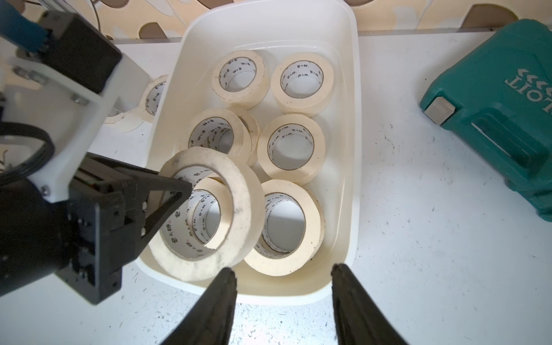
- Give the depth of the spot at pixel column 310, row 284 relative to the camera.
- 24.5 centimetres
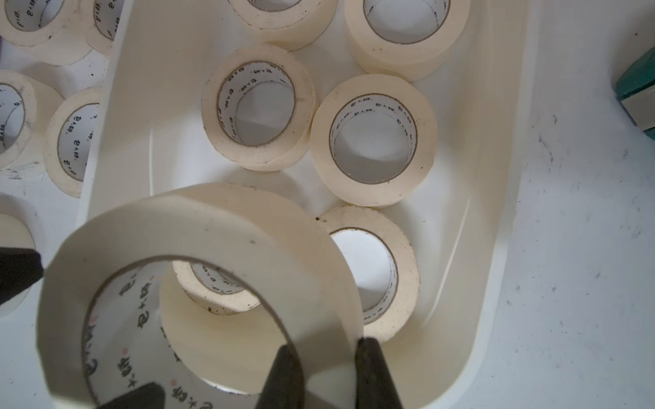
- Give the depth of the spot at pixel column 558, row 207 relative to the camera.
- 28.0 centimetres
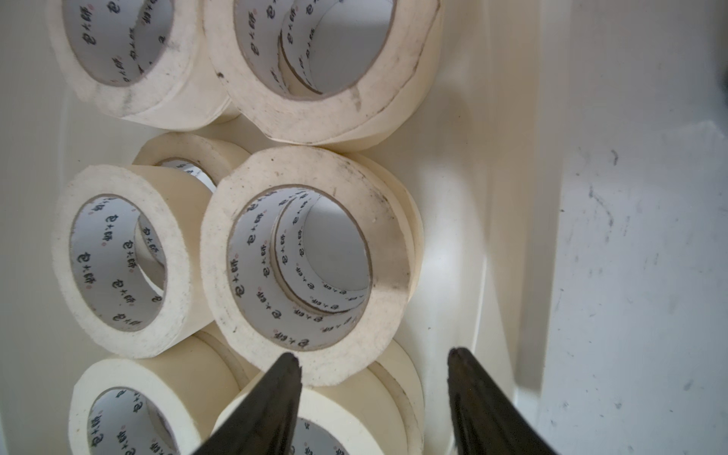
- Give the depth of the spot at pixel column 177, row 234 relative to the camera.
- 14.3 centimetres
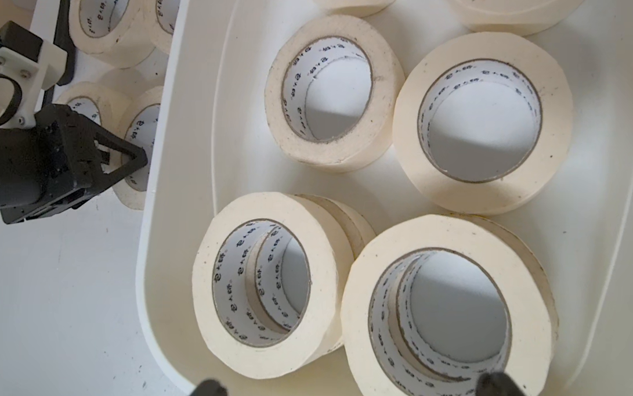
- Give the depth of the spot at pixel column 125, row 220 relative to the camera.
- 43.7 centimetres
